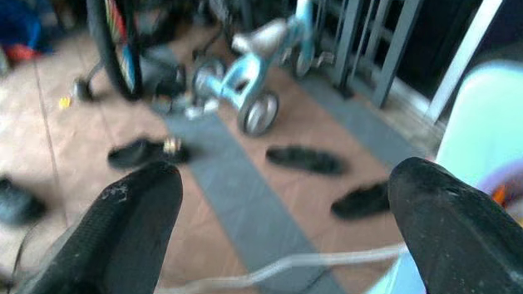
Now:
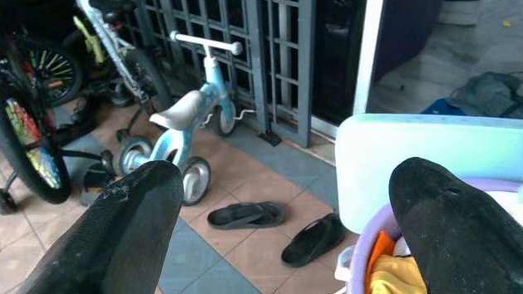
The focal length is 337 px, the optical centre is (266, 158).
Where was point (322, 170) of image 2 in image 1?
[389, 136]
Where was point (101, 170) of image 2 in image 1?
[173, 82]
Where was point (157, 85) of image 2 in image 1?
[244, 8]
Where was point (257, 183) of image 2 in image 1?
[320, 132]
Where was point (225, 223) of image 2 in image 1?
[282, 160]
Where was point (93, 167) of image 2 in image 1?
[166, 78]
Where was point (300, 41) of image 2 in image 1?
out of view
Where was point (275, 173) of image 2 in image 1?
[340, 127]
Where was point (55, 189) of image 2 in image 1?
[130, 90]
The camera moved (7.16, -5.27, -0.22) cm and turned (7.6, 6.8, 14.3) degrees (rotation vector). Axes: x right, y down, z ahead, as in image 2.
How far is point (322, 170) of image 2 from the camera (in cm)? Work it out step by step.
Same point in image 1: (389, 136)
Lens distortion: small
Corrected for the turn = (389, 136) rotated by (-7.6, -6.8, -14.3) degrees = (342, 157)
Parallax in x = 342 - 322 = 20 px
Pixels from centre = 342 - 266 = 76 px
Depth = (focal length * move right - pixels from centre * move ahead) / parallax = (337 * 7.16 - 76 * (-0.22)) / 20 = (2412.92 - (-16.72)) / 20 = 2429.64 / 20 = 121.5 cm
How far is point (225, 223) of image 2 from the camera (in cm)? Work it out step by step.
Same point in image 1: (282, 160)
Lens distortion: small
Corrected for the turn = (282, 160) rotated by (-7.6, -6.8, -14.3) degrees = (248, 206)
Parallax in x = 248 - 225 = 23 px
Pixels from centre = 248 - 266 = -18 px
Depth = (focal length * move right - pixels from centre * move ahead) / parallax = (337 * 7.16 - (-18) * (-0.22)) / 23 = (2412.92 - 3.96) / 23 = 2408.96 / 23 = 104.7 cm
